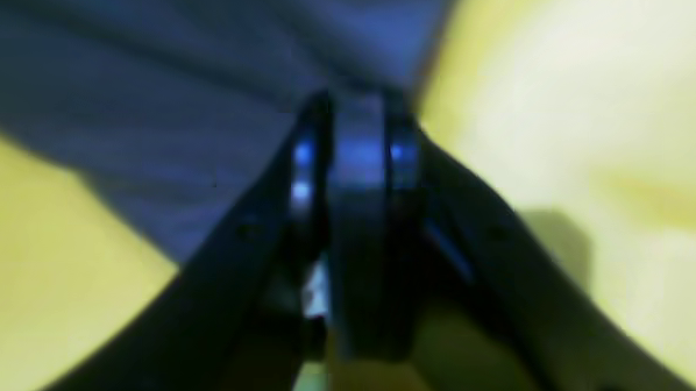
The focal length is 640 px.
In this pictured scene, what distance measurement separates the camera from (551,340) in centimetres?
6.5

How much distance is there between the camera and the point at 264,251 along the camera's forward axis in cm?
8.1

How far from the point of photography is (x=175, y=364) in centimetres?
6.3

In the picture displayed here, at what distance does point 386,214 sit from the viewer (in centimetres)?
9.1

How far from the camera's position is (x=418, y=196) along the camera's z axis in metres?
0.091

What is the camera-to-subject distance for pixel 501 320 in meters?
0.070

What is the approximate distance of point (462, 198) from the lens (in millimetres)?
90
